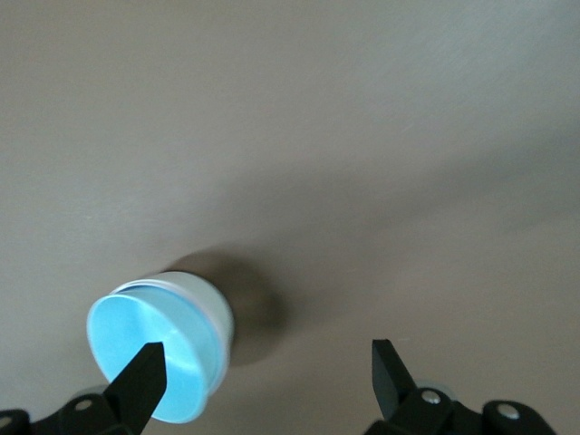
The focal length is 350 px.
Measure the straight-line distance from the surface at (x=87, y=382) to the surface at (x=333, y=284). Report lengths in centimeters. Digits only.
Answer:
30.1
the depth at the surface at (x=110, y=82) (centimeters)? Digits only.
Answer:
29.4
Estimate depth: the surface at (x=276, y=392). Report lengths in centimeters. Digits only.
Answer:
34.4
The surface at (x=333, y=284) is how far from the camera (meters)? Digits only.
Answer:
0.303
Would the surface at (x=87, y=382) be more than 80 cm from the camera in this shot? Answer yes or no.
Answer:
no
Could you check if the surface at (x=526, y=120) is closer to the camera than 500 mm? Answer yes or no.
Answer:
yes
